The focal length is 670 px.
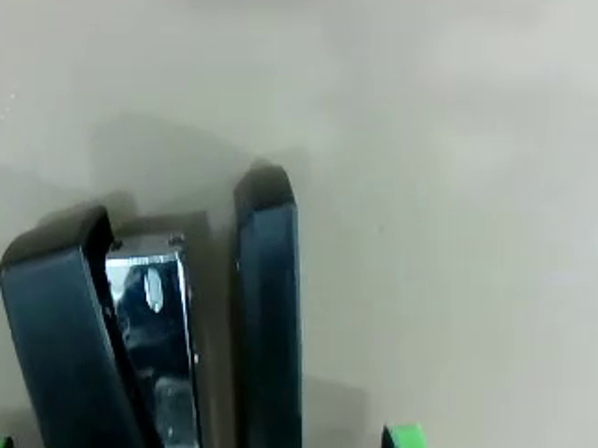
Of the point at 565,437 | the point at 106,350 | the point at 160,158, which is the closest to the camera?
the point at 106,350

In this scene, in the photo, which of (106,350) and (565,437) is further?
(565,437)

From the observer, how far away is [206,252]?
0.141 metres

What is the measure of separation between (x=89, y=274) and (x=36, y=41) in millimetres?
50

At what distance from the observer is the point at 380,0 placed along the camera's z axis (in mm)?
135

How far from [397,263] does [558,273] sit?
44 millimetres

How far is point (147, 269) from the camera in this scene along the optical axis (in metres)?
0.118

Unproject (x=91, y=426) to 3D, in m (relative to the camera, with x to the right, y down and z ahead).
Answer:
(-0.038, 0.038, 0.117)

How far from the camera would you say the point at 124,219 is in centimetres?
13.6

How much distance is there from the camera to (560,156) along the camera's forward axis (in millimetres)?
151

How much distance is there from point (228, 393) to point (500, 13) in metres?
0.105

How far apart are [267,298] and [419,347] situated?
0.057 metres

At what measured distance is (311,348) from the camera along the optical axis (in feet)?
0.496

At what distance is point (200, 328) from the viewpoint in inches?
5.70

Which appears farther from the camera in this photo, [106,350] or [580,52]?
[580,52]

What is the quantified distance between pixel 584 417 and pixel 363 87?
11.1 cm

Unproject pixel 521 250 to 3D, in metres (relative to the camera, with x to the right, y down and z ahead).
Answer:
(0.054, 0.006, 0.155)

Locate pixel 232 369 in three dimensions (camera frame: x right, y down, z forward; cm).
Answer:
(-1.5, 3.3, 14.8)

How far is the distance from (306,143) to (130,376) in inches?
2.33

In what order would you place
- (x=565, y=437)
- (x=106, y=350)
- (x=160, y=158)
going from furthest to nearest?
(x=565, y=437) → (x=160, y=158) → (x=106, y=350)

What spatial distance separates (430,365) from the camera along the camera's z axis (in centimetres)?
15.8

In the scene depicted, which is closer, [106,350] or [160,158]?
[106,350]

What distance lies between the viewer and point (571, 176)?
0.153 metres
